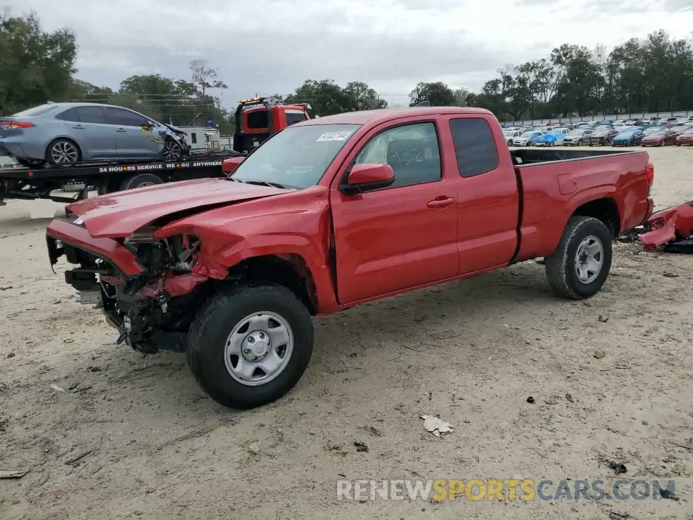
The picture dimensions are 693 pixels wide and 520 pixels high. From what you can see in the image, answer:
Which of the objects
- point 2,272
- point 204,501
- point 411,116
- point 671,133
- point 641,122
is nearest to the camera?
point 204,501

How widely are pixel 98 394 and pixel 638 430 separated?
11.7 feet

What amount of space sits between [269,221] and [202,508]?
1672 mm

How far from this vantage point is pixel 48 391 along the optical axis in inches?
157

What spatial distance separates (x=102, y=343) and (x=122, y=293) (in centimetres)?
154

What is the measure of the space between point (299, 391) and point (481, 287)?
3.00m

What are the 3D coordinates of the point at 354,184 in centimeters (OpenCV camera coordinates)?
(5, -52, 375)

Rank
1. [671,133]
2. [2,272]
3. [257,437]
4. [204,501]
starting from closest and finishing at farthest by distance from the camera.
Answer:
[204,501] < [257,437] < [2,272] < [671,133]

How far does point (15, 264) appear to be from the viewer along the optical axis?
806cm

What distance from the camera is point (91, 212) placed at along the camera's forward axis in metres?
3.70

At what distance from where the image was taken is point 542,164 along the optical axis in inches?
195

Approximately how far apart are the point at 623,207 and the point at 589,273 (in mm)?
802

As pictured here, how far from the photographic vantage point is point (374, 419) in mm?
3432

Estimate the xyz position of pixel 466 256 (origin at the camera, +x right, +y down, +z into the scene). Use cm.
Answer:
(99, -3, 451)

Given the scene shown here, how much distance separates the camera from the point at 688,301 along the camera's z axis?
5.30 m

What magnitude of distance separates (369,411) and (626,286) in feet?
12.4

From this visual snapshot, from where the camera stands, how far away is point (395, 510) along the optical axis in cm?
263

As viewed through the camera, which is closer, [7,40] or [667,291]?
[667,291]

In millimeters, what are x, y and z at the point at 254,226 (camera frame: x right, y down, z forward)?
(-571, -206, 3363)

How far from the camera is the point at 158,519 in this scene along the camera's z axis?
2.63 meters

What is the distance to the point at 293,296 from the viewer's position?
363 centimetres

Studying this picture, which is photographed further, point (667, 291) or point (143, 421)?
point (667, 291)

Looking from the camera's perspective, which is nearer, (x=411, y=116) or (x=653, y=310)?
(x=411, y=116)
